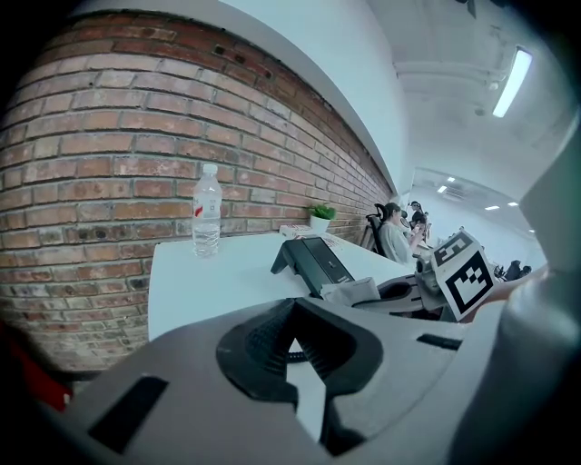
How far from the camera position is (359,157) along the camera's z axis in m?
0.969

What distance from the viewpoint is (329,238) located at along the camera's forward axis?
64.6 centimetres

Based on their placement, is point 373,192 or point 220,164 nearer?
point 220,164

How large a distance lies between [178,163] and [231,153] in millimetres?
162

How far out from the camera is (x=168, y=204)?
308 mm

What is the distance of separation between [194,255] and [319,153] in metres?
0.705

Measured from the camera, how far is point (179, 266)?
0.258m

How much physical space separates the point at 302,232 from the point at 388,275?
0.381 m

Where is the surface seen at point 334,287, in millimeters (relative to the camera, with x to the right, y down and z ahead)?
(71, 93, 213)

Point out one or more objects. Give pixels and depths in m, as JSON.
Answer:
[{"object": "telephone", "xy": [313, 259], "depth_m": 0.269}]

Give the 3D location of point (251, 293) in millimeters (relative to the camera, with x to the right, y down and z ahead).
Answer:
(-78, 121, 248)

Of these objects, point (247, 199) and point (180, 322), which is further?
point (247, 199)

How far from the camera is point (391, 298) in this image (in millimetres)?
157

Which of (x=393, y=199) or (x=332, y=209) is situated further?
(x=393, y=199)

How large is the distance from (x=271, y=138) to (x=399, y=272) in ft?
2.409

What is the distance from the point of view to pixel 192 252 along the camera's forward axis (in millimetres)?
325

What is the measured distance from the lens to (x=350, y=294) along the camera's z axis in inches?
7.60

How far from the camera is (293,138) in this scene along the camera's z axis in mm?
519
